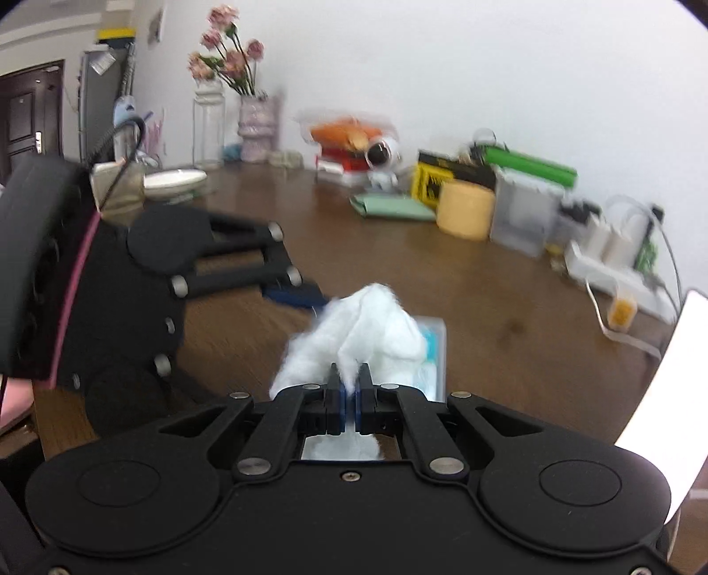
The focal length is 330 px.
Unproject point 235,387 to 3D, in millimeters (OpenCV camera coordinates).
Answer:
(-75, 65, 201)

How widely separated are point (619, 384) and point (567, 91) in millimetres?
561

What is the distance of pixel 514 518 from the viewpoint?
1.40 inches

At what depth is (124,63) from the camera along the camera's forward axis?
1786 mm

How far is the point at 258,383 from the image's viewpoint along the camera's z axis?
0.21 m

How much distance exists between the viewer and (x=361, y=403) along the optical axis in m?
0.10

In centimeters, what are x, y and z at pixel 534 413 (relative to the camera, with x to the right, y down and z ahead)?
(13.2, 9.0, 19.8)

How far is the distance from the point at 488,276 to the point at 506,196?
6.73 inches

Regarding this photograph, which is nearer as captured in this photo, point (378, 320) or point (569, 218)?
point (378, 320)

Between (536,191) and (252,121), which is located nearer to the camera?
(536,191)

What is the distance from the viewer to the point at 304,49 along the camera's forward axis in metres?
0.84

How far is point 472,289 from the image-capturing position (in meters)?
0.36

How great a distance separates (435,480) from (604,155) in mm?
690

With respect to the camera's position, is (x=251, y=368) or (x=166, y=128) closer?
(x=251, y=368)

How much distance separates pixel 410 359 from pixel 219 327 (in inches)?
6.75

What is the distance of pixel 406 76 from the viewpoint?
0.68 m

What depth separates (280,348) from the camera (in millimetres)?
242
